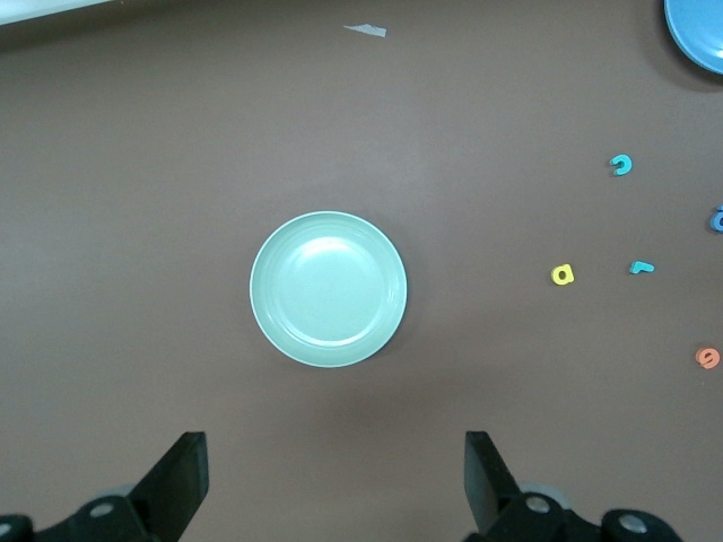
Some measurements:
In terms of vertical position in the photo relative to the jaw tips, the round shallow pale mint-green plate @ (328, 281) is further up.
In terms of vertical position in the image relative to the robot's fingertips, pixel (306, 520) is further down.
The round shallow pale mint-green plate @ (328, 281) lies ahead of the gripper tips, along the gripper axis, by 40.5 cm.
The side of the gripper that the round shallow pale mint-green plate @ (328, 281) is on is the left.
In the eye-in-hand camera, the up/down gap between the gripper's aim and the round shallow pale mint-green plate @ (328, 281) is 1.9 cm up.
